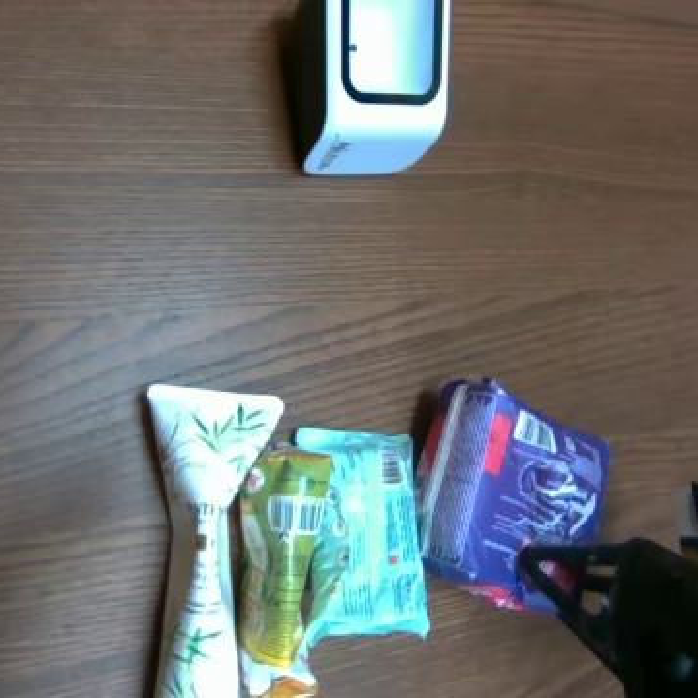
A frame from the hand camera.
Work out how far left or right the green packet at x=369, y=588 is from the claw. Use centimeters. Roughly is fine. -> Right: 6 cm
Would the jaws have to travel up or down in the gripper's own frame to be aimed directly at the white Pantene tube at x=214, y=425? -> Down
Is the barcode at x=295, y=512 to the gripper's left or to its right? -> Right
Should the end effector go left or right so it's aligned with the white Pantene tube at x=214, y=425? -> Left
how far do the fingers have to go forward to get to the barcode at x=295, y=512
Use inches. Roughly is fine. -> 8 in
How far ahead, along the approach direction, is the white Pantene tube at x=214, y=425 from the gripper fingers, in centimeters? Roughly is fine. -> 24 cm
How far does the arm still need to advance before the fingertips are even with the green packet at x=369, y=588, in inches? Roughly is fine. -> 8 in
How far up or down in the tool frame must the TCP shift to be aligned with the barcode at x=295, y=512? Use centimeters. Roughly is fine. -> Down: 16 cm
